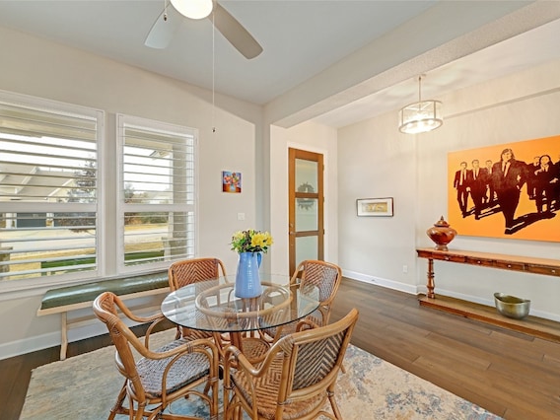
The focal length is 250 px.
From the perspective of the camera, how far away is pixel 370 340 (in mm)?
2638

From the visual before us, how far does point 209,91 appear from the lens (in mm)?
3600

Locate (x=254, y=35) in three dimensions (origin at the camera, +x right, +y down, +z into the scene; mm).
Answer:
(-245, -1703, 2479)

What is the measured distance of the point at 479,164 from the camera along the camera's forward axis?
136 inches

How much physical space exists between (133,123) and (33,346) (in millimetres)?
2498

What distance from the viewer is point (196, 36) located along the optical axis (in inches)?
97.8

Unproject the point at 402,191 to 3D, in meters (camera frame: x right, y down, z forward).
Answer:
(2.04, -0.30, 4.18)

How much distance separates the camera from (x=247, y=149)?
4.01 meters

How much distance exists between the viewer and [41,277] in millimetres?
2523

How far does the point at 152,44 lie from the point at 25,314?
275 cm

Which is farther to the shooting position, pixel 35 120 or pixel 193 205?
pixel 193 205

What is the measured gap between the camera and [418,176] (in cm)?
411

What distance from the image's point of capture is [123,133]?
2.95 metres

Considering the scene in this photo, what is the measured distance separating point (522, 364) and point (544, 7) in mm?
2755

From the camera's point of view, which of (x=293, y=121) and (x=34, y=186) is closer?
(x=34, y=186)

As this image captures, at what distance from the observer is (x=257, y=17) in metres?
2.22

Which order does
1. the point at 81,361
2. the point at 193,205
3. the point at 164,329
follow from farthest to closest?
the point at 193,205, the point at 164,329, the point at 81,361

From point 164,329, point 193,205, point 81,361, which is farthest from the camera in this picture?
point 193,205

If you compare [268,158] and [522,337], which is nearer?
[522,337]

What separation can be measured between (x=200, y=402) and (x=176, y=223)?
2138mm

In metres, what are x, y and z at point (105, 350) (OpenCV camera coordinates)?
(-1.70, 1.37, 2.48)

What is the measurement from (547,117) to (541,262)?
1.72 meters

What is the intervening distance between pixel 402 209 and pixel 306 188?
1722 mm
